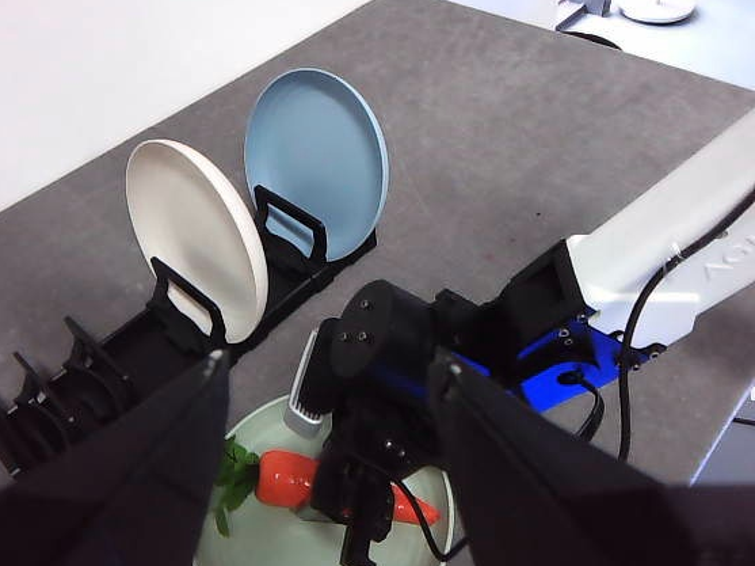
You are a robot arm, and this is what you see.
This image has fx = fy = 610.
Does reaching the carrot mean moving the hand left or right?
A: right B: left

B

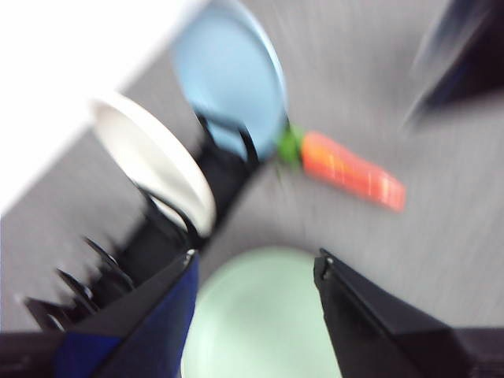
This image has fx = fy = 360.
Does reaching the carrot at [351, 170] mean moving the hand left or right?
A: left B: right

B

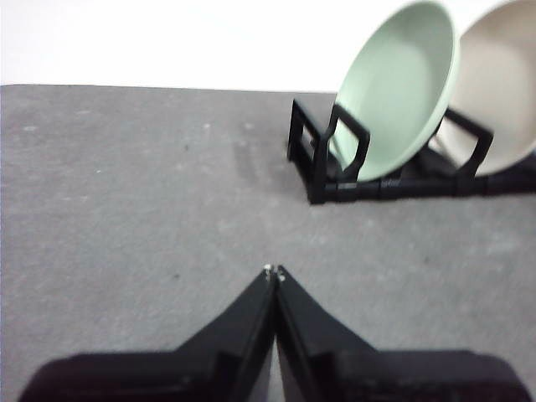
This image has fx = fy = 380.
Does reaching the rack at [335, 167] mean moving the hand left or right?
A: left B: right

B

